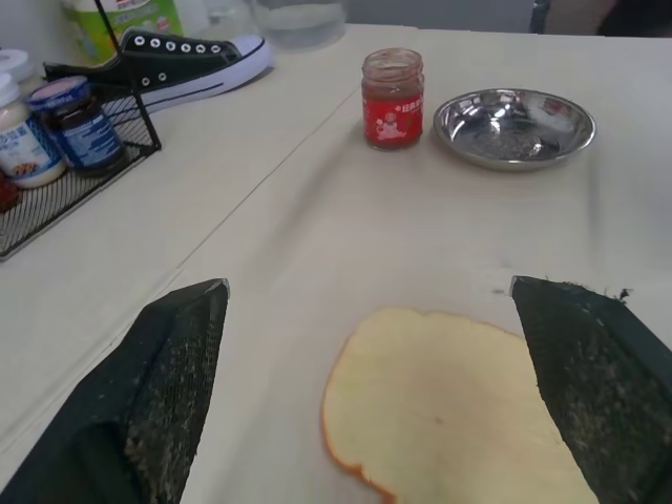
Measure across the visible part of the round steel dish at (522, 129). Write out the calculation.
Actual span ≈ 13.6 cm
Edges: (434, 129), (595, 129)
Apparent span = 595 - 434 = 161 px
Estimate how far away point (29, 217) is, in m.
0.385
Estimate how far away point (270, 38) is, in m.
0.648
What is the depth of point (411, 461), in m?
0.192
